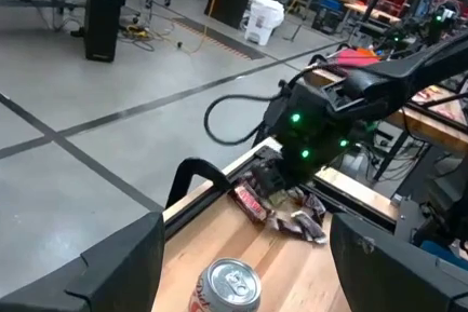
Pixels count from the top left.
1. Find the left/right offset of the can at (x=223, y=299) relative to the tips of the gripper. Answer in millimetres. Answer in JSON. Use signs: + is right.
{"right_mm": -7}
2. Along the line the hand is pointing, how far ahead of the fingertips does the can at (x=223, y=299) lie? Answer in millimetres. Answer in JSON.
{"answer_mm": 164}
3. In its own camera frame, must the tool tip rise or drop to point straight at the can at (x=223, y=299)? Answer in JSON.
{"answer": "down"}
